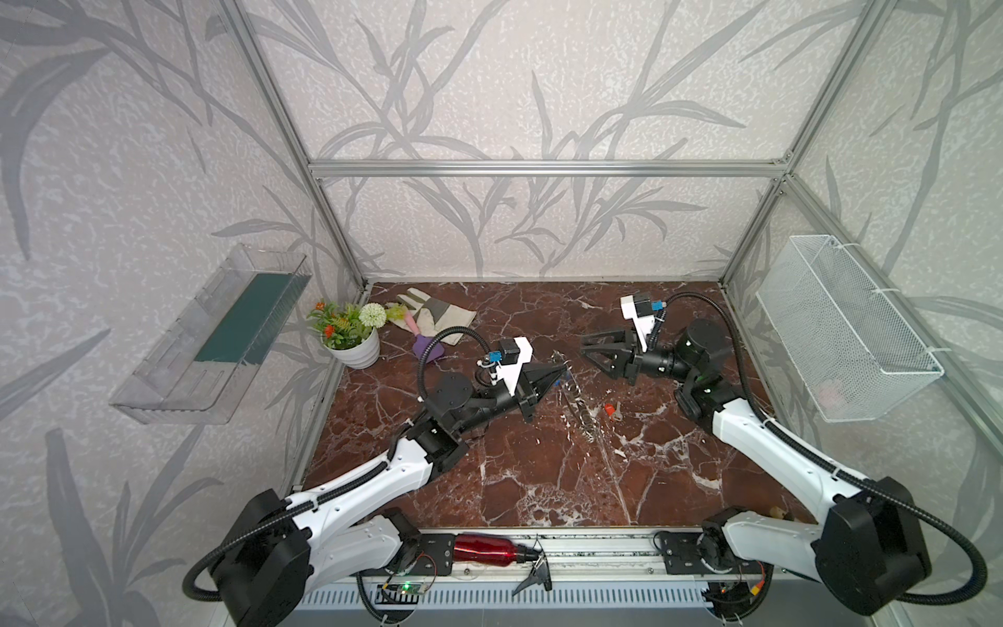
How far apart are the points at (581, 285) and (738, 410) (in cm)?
72.7
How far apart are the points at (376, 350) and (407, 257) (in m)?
0.344
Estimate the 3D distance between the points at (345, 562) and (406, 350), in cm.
59.1
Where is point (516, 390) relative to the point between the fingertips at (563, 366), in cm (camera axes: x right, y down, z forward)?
-7.9, 3.0, -5.6
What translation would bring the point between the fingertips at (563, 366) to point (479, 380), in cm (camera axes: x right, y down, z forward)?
-14.0, 1.6, -4.4
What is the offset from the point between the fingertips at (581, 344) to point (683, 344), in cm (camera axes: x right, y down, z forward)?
14.8, -0.7, -8.3
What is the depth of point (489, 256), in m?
1.224
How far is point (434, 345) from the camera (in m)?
0.527
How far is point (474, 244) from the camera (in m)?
1.183
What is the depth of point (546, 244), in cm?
119.0
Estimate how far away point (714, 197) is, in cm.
106.9
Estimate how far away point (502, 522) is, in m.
0.796
